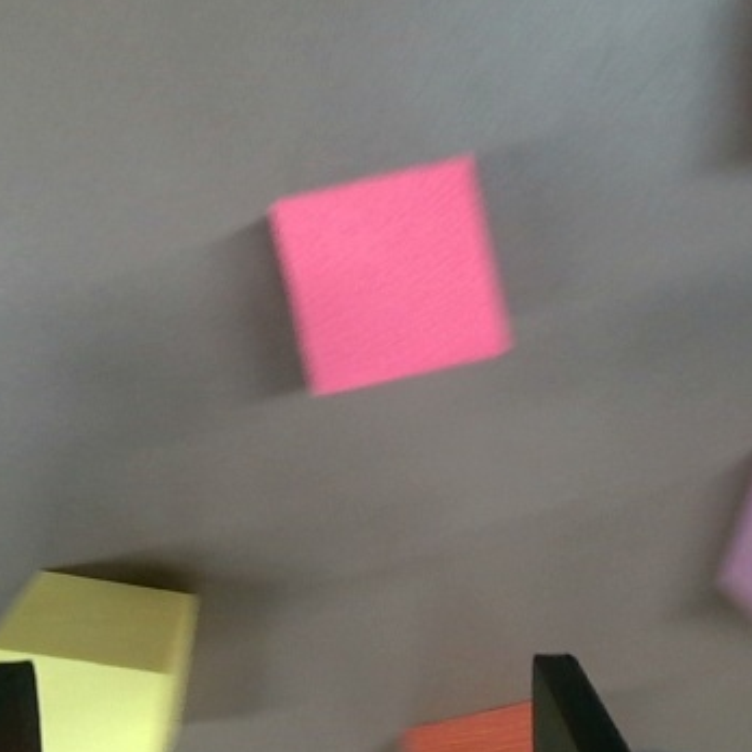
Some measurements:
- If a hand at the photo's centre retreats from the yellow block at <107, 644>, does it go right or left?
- right
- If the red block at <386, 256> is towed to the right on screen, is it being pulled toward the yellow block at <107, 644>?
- no
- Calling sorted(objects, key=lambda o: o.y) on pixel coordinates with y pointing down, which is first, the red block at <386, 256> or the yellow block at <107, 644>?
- the red block
